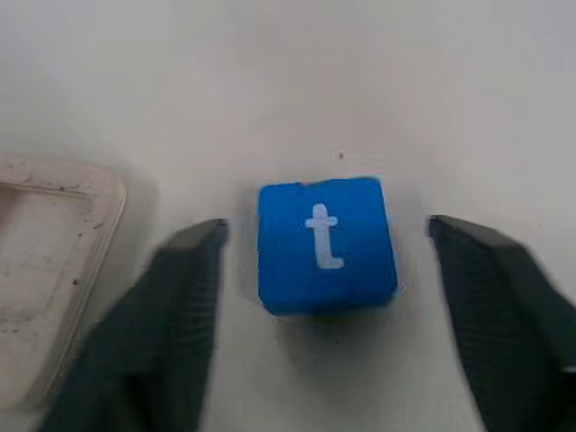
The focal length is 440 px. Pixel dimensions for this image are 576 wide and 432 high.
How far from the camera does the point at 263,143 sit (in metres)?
0.13

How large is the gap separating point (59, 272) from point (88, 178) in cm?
2.5

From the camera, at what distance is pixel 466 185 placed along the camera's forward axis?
0.12m

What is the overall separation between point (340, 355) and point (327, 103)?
75 mm

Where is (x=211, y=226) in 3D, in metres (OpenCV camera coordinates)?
(-0.016, 0.002, 0.097)

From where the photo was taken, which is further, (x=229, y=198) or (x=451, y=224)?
(x=229, y=198)

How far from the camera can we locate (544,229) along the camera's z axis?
0.11m

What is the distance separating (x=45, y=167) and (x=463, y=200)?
112 mm

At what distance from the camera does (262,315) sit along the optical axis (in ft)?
0.35

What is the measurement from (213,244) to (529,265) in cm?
5.9

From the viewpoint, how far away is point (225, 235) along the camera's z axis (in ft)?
0.34

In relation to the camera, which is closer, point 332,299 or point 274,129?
point 332,299

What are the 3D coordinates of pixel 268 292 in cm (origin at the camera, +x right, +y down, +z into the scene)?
(-0.4, 1.7, 9.8)

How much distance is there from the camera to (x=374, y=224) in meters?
0.10

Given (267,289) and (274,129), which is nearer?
(267,289)

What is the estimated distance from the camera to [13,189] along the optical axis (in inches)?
4.74

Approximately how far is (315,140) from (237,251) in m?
0.04

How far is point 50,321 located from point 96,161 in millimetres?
48

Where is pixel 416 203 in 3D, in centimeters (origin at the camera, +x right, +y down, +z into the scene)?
(3.5, -0.4, 11.9)

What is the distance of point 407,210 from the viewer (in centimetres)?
11.9

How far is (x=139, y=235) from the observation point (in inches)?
4.59
